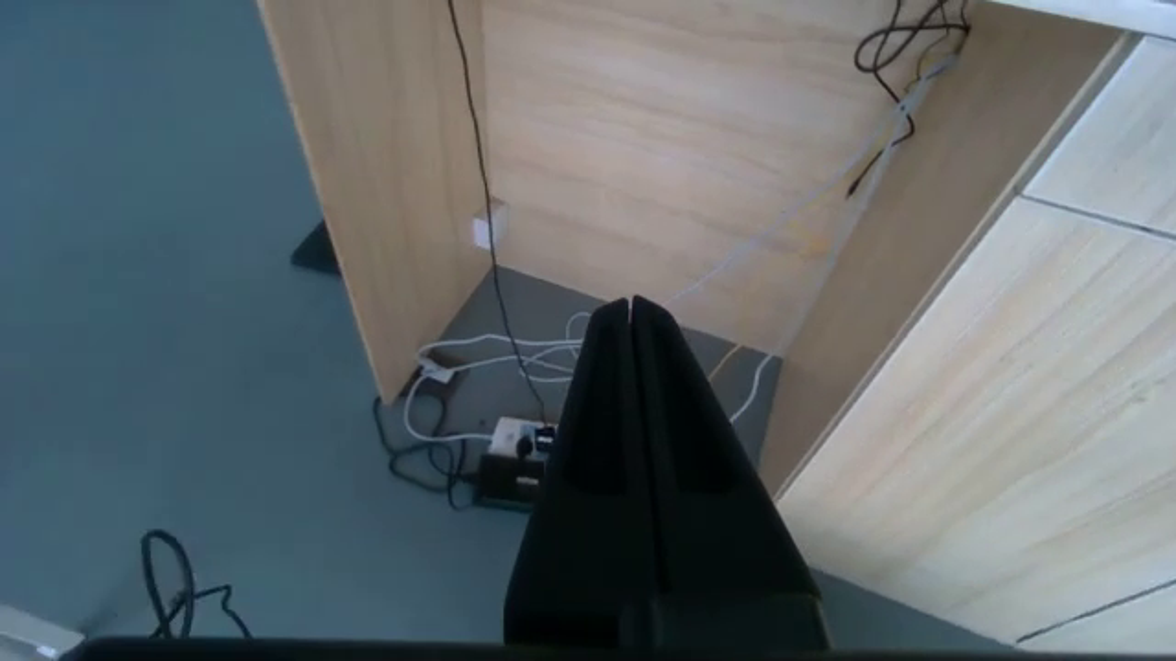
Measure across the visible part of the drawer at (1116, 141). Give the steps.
Physical span ≈ 12.7 cm
Opposite edges: (1099, 214), (1141, 40)
Apparent span = √((1141 - 1099)² + (214 - 40)²) = 179 px
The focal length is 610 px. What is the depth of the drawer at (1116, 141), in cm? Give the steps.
Depth = focal length · physical span / apparent span = 610 · 12.7 / 179 = 43.3 cm
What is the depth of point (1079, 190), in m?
0.494
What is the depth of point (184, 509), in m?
1.064
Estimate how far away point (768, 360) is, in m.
1.370
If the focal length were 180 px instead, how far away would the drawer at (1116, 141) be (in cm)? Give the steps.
Depth = focal length · physical span / apparent span = 180 · 12.7 / 179 = 12.8 cm
